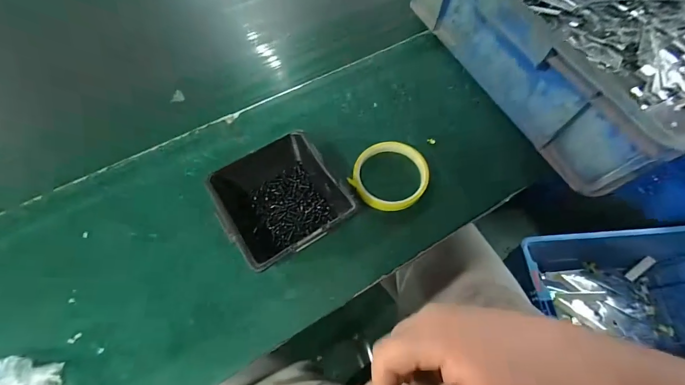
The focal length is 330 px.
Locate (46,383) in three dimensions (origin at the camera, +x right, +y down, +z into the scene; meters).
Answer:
(-0.268, 0.173, 0.296)

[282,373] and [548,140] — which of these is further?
[282,373]

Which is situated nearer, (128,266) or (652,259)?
(128,266)

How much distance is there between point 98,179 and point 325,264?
29.2 cm

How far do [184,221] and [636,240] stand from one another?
1.390m

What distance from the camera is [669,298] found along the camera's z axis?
1017 millimetres

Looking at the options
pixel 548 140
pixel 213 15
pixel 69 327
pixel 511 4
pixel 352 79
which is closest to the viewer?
pixel 69 327

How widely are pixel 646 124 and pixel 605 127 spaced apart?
0.045 m

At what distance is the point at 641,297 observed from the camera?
3.471 feet

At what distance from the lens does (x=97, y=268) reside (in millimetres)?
355

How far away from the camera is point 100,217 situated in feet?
1.233

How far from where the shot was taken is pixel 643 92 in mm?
471

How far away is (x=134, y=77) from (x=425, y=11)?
76.9 centimetres

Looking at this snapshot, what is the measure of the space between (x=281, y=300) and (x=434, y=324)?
18.5cm

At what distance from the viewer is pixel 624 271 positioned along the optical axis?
45.23 inches

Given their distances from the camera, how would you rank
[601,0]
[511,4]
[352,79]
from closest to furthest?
[511,4] → [352,79] → [601,0]

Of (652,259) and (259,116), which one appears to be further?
(652,259)

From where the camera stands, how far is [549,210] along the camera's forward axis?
1.264 meters

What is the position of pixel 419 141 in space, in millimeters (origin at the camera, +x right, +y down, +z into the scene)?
(102, -68, 432)

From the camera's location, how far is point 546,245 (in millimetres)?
1343

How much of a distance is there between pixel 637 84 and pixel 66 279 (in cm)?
78.1

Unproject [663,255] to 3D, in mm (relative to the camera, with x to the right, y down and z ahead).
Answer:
(1024, 200, 1043)

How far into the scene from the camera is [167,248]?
0.369 meters
